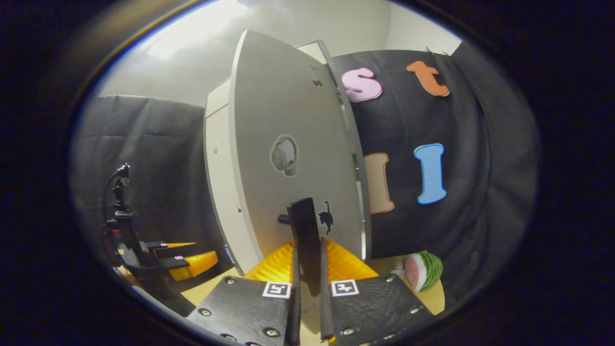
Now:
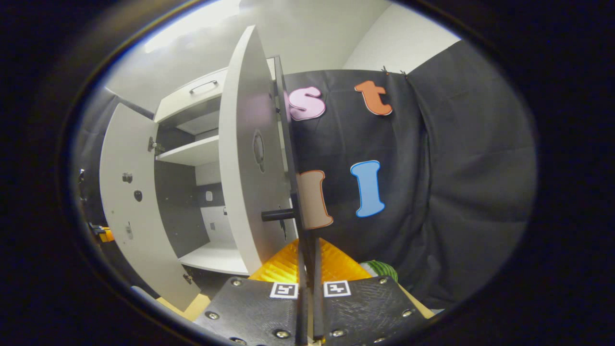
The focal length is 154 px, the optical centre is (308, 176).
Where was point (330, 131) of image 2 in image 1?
[391, 113]
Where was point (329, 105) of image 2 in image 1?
[385, 85]
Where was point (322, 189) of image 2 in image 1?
[385, 173]
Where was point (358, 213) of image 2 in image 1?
[420, 200]
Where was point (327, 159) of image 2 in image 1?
[391, 142]
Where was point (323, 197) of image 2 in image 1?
[386, 181]
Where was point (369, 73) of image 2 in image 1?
[416, 54]
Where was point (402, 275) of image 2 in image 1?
[446, 270]
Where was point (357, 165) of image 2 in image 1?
[421, 148]
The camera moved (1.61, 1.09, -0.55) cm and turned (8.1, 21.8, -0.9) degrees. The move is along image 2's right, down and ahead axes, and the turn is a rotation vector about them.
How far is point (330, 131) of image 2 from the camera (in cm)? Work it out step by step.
Match in image 1: (391, 113)
Lens distortion: too large to triangulate
Depth ≈ 42.5 cm
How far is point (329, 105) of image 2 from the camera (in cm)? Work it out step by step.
Match in image 1: (385, 85)
Lens distortion: too large to triangulate
Depth ≈ 42.3 cm
